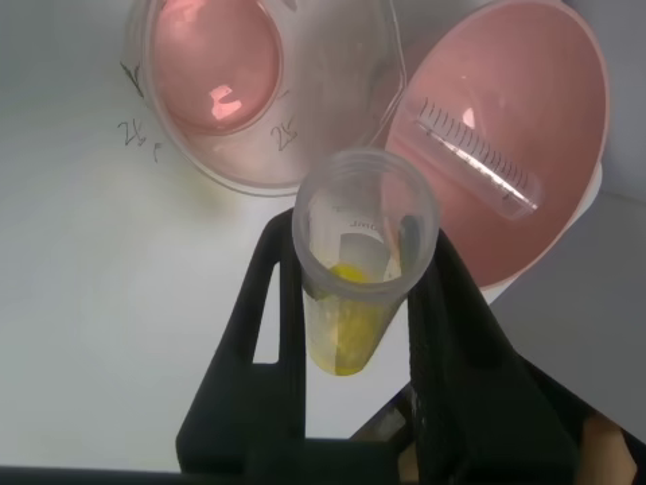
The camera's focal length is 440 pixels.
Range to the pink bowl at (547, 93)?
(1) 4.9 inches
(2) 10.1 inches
2
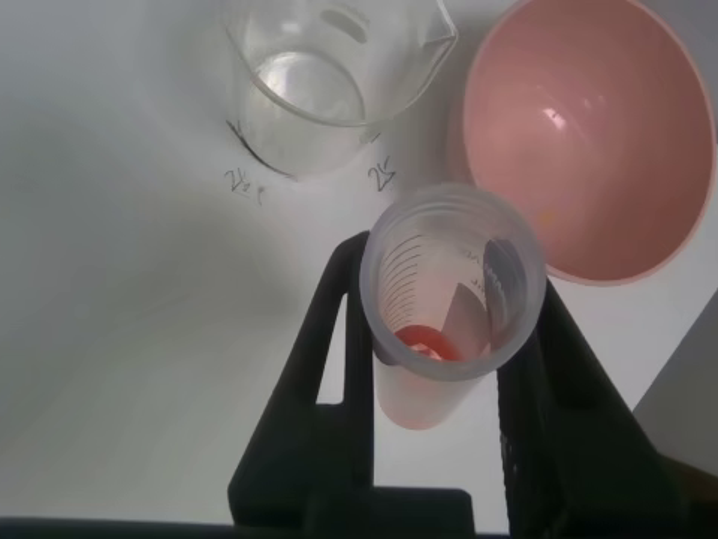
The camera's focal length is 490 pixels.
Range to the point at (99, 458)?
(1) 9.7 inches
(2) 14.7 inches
1
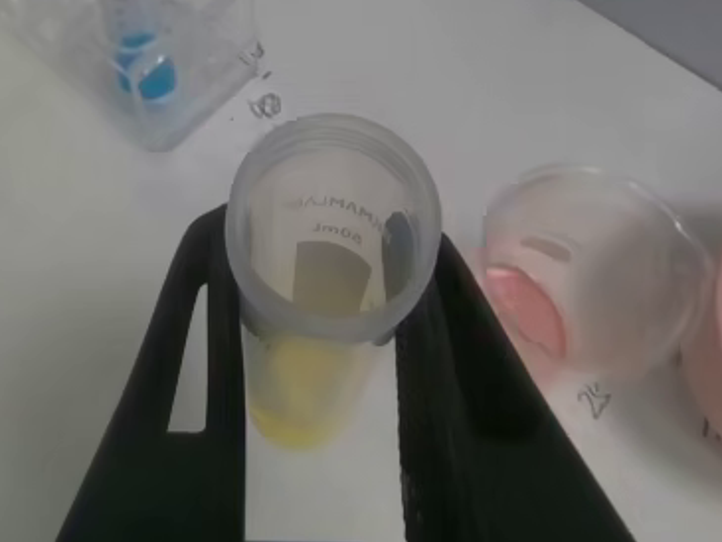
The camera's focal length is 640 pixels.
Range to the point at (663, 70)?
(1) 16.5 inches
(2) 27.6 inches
1
